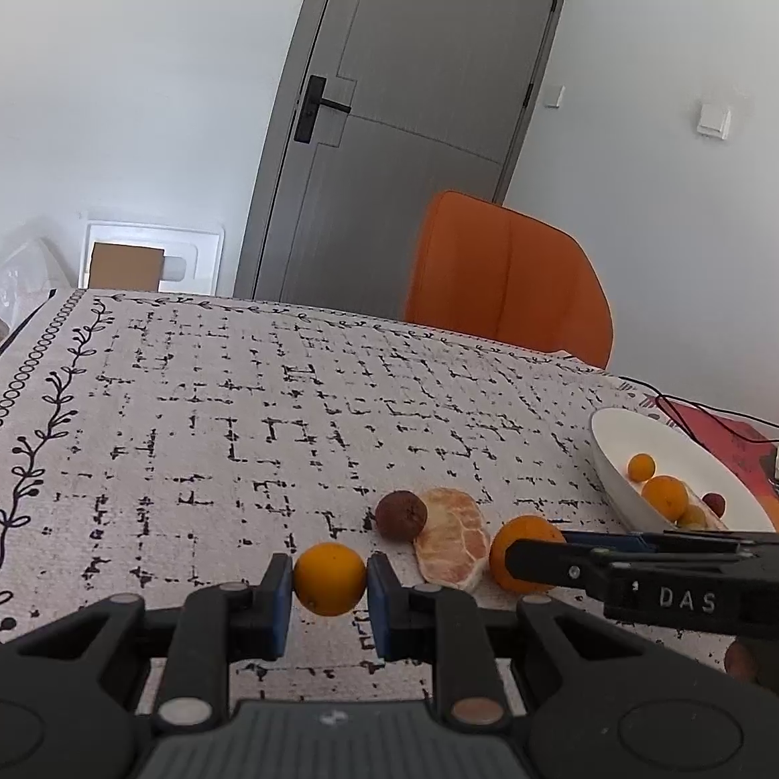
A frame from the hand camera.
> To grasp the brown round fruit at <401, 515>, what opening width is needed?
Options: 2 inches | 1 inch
1 inch
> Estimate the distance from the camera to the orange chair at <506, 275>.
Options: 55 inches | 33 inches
33 inches
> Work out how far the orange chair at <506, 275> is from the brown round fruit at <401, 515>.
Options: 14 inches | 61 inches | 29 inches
29 inches
